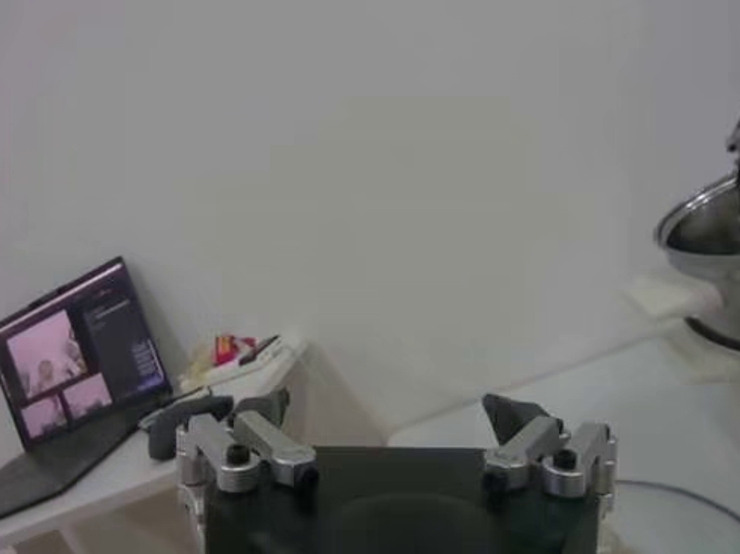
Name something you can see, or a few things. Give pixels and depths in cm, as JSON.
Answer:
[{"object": "laptop", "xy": [73, 354], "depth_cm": 86.4}]

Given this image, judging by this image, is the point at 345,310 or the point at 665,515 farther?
the point at 345,310

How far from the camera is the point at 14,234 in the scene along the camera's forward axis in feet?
2.866

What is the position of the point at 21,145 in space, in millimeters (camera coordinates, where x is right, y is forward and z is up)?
(-590, 831, 223)

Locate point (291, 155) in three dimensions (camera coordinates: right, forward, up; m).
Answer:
(-0.117, 0.740, 0.181)

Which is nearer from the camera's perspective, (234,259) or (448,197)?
(448,197)

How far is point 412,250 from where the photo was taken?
0.736m

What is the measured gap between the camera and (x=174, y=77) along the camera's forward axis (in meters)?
0.751

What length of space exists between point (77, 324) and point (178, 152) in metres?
0.357

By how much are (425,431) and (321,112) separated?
0.501 meters

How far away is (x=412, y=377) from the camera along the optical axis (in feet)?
2.561

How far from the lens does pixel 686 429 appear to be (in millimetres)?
509

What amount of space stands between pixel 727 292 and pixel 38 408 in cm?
103.9

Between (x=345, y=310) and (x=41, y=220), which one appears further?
(x=41, y=220)

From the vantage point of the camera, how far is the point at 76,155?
815 millimetres

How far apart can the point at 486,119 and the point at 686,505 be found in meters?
0.495

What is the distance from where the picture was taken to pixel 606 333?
2.328 ft

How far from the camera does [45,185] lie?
0.840 meters
